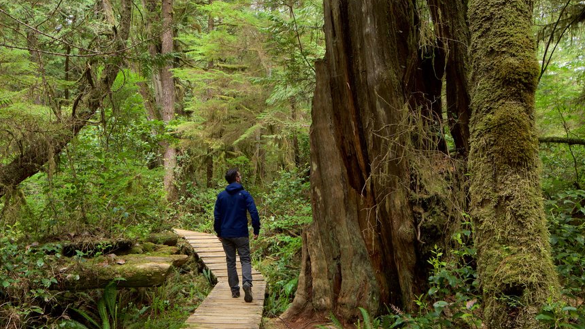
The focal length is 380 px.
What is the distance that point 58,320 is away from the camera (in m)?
6.14

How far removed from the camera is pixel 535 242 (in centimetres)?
254

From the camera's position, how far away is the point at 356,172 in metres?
5.76

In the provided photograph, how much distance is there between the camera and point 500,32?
2893mm

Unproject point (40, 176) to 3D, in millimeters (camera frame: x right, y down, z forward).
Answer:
(-4868, 230, 7372)

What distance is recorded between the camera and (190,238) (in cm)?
1151

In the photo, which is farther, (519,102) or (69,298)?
(69,298)

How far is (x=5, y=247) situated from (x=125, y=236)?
8.54ft

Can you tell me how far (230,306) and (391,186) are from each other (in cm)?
351

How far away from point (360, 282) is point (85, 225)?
5.33 meters

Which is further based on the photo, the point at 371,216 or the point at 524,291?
the point at 371,216

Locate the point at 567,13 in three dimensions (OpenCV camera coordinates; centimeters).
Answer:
(447, -245, 631)

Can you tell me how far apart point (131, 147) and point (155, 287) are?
3.13m

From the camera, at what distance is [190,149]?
1732 cm

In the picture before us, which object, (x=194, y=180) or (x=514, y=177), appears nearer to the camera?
(x=514, y=177)

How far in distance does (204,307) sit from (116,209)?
2683 millimetres

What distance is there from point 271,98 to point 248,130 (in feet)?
6.59

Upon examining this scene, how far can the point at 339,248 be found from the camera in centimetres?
590

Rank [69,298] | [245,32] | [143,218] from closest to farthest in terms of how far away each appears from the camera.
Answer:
[69,298] < [143,218] < [245,32]

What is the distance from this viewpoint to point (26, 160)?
672 cm

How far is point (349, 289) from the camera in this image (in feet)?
18.3

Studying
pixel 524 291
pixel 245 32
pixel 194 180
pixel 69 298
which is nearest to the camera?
pixel 524 291

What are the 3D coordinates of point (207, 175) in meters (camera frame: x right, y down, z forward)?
(-4.02, 0.50, 18.20)
